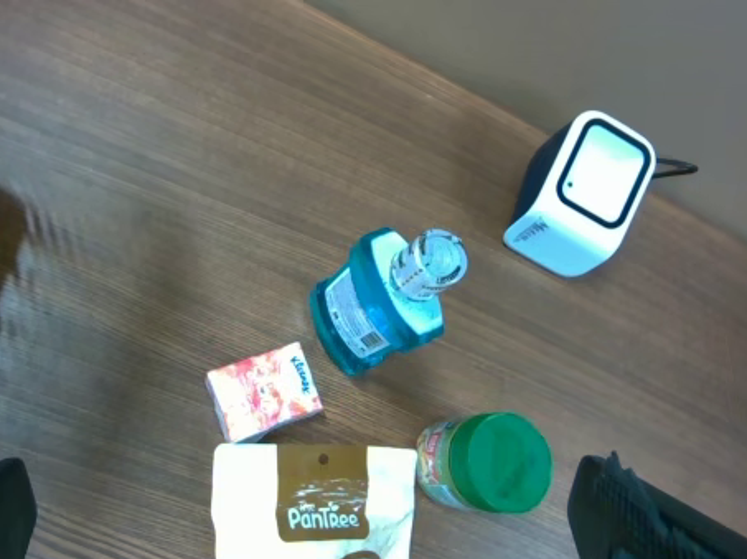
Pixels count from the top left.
please estimate depth for the jar
[cm] Answer in JSON.
=> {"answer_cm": 35.2}
From this photo, how wide is the jar in cm? Answer in JSON.
=> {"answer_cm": 6.1}
Length of the jar (longest side) in cm? Answer in JSON.
=> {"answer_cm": 9.1}
